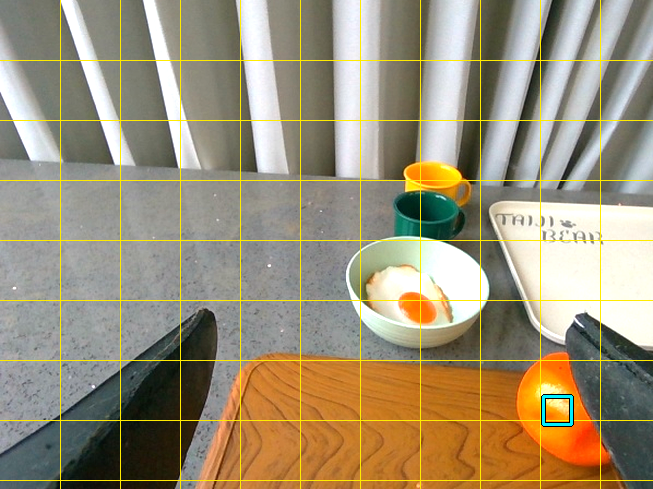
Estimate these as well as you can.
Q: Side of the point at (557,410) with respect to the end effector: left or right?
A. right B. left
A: A
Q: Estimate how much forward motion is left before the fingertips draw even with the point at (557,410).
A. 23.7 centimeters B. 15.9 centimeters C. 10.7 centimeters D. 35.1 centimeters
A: C
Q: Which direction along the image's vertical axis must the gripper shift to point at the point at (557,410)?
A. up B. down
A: B
